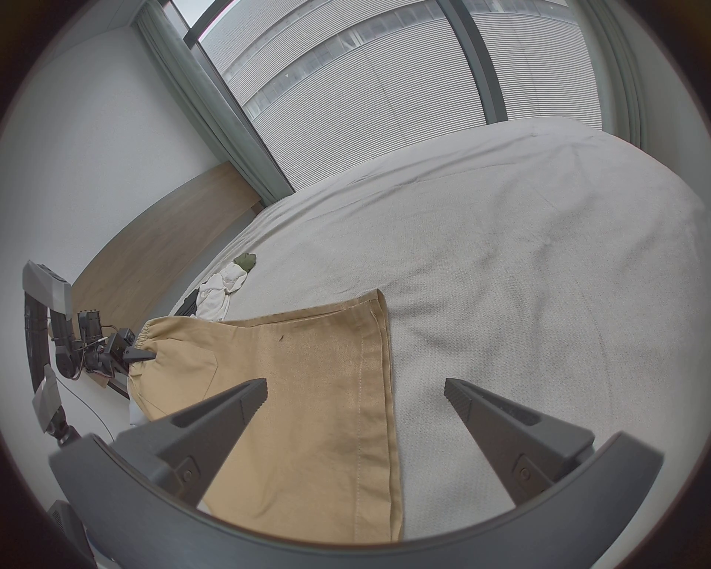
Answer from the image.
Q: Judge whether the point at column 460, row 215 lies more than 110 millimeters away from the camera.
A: yes
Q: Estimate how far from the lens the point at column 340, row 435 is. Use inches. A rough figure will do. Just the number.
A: 5
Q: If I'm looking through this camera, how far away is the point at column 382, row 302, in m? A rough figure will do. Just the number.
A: 0.19
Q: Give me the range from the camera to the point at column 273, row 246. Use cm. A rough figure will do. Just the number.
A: 54
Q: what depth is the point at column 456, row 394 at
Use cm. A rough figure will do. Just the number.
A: 8
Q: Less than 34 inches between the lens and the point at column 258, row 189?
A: no
